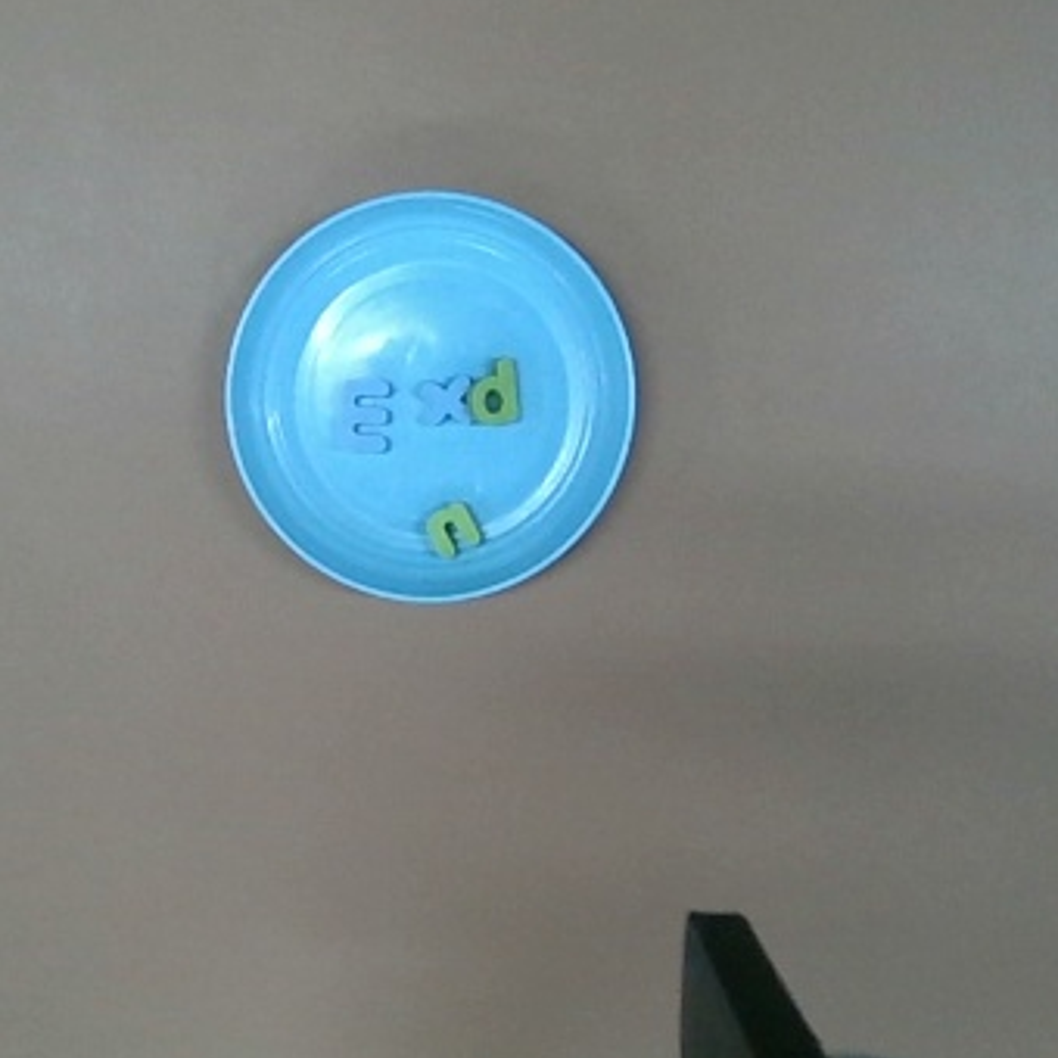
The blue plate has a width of 201 mm.
